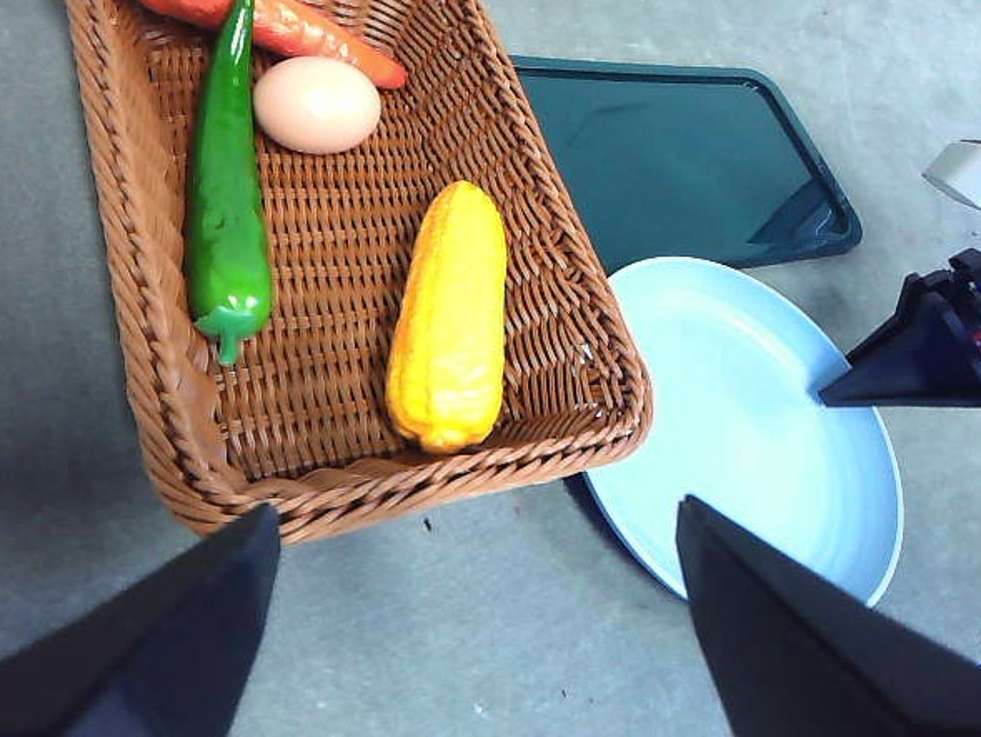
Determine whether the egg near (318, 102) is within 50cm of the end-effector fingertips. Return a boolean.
true
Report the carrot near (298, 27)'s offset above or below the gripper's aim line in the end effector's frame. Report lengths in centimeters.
up 8.3
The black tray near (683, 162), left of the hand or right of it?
right
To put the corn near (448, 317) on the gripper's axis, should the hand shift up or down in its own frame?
down
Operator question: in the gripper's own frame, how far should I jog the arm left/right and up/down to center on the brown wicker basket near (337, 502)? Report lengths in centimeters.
left 4.7, down 6.4
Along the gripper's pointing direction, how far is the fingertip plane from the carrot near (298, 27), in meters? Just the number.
0.294
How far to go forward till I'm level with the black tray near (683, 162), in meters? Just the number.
0.418
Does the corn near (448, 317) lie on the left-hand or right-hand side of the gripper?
left
